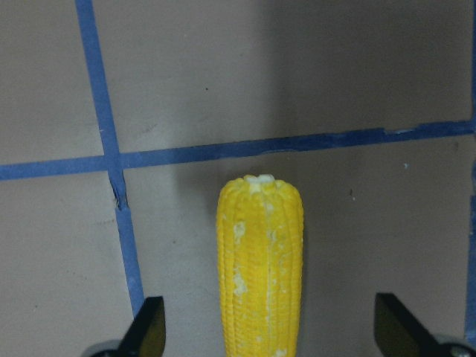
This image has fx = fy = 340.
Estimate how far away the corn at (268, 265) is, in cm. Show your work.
Real span ≈ 4.9 cm
Opposite edges: (218, 265), (301, 265)
Span in pixels = 301 - 218 = 83 px
Depth = focal length × real span / span in pixels = 340 × 4.9 / 83 = 20.1 cm
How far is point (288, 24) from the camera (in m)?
0.204
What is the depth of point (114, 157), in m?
0.219
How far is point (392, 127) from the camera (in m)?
0.219
